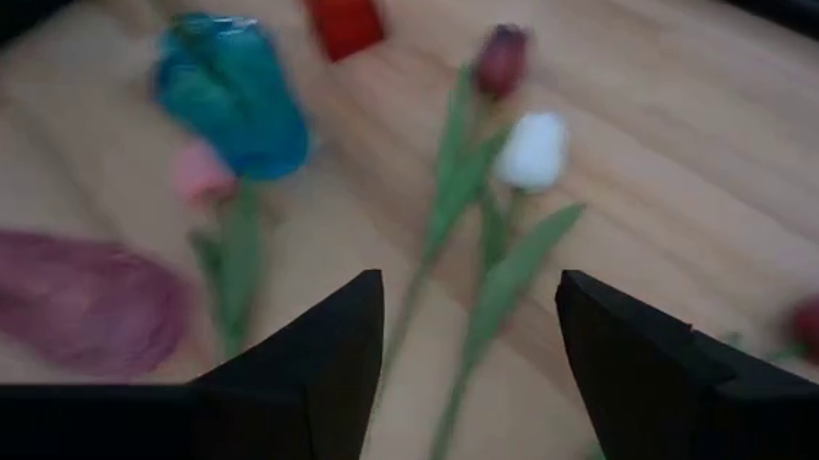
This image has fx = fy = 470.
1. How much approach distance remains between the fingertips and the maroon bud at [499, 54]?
201 millimeters.
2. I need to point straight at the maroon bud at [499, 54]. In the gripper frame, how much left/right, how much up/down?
29 millimeters to the right, 44 millimeters up.
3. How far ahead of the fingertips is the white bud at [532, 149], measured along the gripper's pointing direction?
153 millimeters.
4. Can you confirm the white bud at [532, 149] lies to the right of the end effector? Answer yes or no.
Yes.
